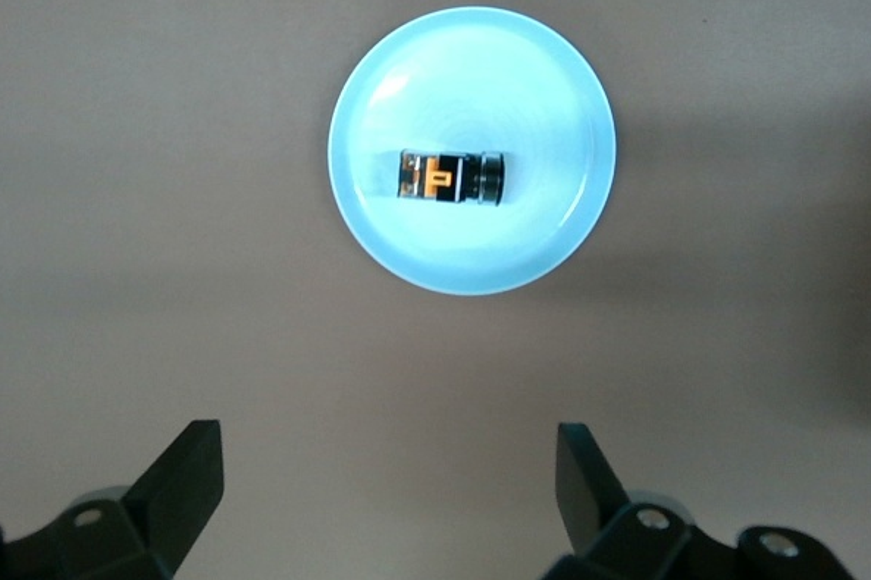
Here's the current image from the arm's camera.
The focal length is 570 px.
- TCP to the pale blue plate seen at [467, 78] along tool axis (inches): 9
- lateral correction for the pale blue plate: right
- Image-frame vertical shift to point the gripper at the pale blue plate: up
